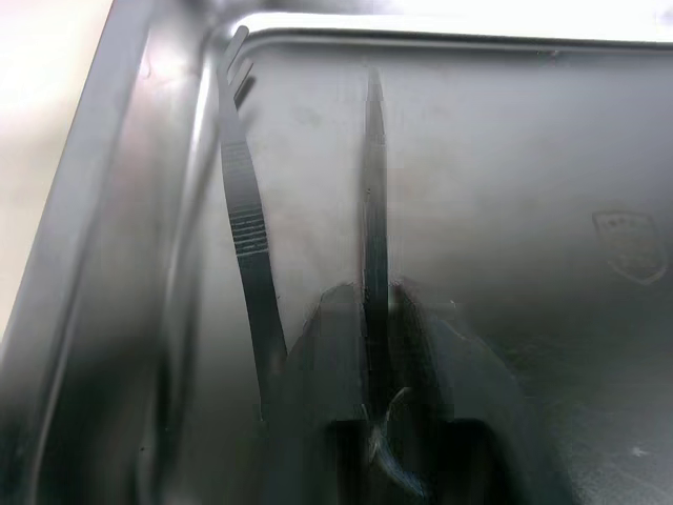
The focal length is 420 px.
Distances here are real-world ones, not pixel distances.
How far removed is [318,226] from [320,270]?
14 mm

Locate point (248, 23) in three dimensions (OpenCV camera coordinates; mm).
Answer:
(-31, -79, 141)

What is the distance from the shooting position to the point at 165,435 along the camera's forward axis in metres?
0.09

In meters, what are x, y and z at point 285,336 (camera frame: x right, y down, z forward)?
(-0.012, 0.019, 0.093)

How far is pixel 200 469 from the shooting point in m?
0.08

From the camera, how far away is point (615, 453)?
0.09 metres

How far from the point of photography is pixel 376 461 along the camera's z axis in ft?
0.27

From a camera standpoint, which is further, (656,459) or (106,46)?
(106,46)

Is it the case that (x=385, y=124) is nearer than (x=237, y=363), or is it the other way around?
(x=237, y=363)

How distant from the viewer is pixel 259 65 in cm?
13.7

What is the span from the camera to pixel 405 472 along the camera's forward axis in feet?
0.26

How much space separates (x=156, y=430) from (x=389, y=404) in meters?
0.05

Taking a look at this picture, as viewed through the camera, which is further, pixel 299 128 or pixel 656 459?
pixel 299 128

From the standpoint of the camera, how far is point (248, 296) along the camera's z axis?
0.10m

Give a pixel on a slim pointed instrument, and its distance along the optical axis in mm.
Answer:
(373, 201), 118 mm

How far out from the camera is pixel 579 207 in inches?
4.76

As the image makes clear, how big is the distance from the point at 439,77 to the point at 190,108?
0.271 feet

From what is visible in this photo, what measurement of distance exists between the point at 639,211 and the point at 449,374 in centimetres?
9.5
